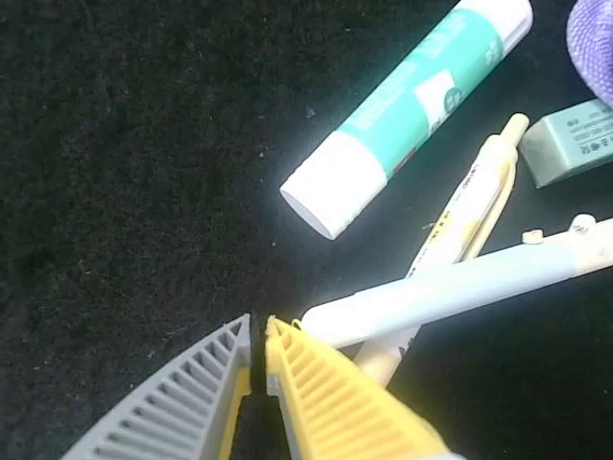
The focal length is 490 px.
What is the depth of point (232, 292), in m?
0.14
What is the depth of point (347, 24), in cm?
14.7
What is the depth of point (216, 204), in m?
0.14
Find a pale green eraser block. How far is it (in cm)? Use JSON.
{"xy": [585, 140], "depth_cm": 13.1}
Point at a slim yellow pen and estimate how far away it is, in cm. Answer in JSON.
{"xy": [473, 194], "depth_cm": 13.4}
